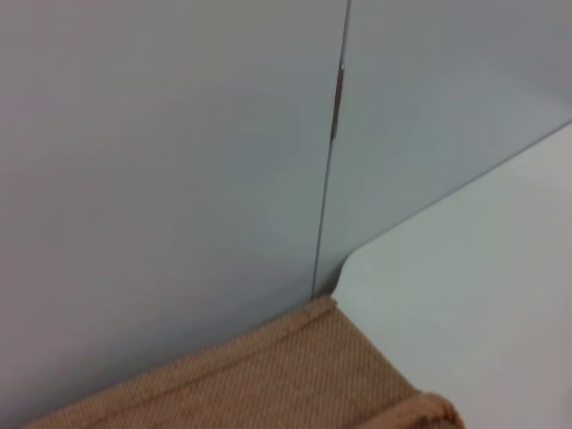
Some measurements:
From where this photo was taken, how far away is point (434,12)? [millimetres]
Around 326 millimetres.
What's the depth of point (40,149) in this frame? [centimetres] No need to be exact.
Around 21 centimetres.
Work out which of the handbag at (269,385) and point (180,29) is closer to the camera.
Point (180,29).
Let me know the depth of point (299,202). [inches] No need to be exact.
Around 13 inches.
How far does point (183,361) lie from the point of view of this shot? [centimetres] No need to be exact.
Around 30 centimetres.
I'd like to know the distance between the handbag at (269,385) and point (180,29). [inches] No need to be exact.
Around 7 inches.
